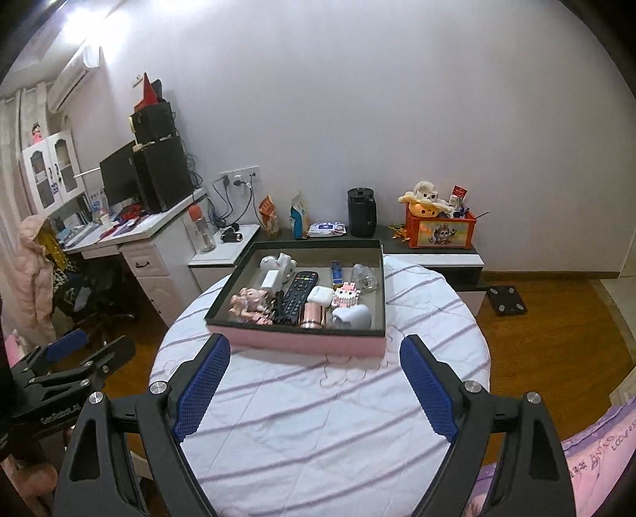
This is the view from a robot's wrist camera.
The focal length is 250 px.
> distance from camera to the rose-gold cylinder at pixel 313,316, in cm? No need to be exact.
36 centimetres
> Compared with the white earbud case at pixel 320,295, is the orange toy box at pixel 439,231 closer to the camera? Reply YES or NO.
NO
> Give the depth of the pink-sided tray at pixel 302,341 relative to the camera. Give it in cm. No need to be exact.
34 centimetres
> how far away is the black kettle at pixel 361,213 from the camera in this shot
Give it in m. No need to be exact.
1.13 metres
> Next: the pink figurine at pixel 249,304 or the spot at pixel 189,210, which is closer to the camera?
the pink figurine at pixel 249,304
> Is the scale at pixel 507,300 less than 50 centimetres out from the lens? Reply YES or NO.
NO
